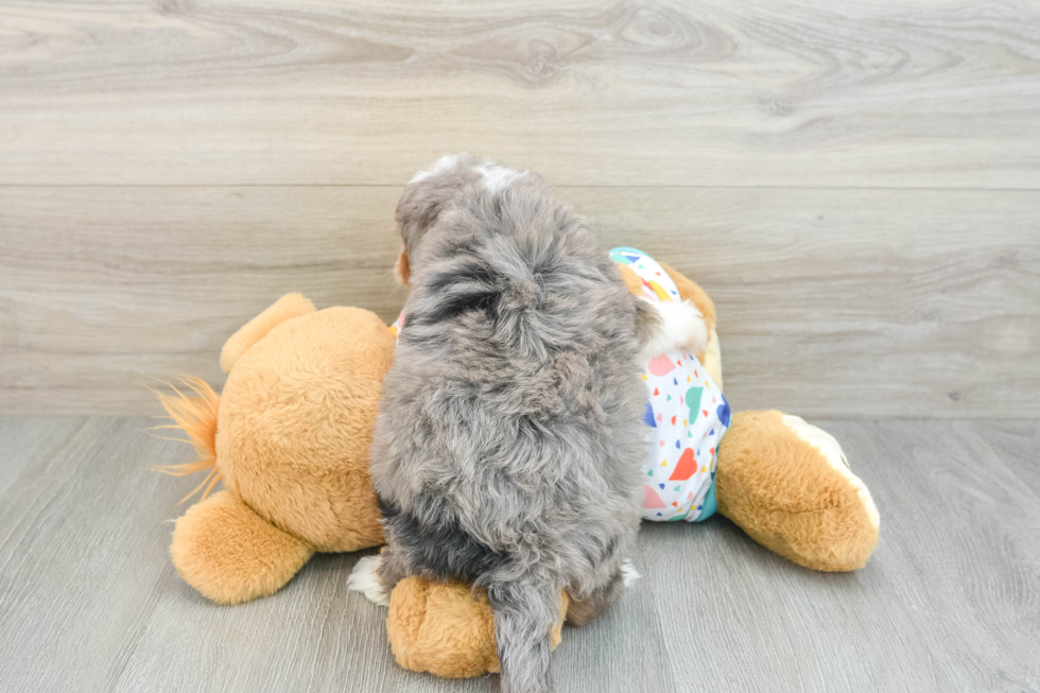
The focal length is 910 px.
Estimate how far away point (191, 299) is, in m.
0.774
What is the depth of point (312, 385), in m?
0.596
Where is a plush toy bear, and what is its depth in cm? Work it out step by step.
Position in the image: (330, 492)
Edges: (176, 466), (861, 482)
Span in pixels = sqrt((861 - 176)**2 + (482 - 466)**2) = 685 px
True span ~ 46.0 cm
Depth = focal length * true span / span in pixels = 910 * 46.0 / 685 = 61.1 cm
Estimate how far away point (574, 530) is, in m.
0.529
